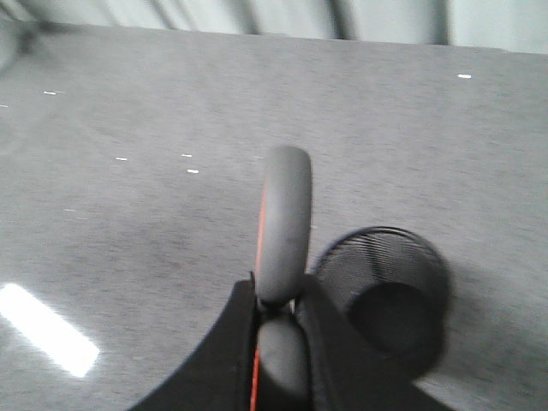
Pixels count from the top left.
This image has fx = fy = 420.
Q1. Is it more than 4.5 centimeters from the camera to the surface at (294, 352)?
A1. Yes.

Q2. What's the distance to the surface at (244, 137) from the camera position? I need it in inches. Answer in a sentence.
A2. The distance between the lens and the surface at (244, 137) is 20.9 inches.

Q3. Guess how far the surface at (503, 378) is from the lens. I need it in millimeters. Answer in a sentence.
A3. The z-distance from the camera to the surface at (503, 378) is 296 millimeters.

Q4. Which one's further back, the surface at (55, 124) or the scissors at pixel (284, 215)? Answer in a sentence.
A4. From the camera's viewpoint, the farther of the surface at (55, 124) and the scissors at pixel (284, 215) is the surface at (55, 124).

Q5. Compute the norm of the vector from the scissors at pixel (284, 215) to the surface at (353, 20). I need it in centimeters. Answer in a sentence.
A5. The vector from the scissors at pixel (284, 215) to the surface at (353, 20) has a length of 53.1 centimeters.

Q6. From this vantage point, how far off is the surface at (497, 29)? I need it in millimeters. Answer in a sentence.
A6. Relative to the camera, the surface at (497, 29) sits at a depth of 457 millimeters.

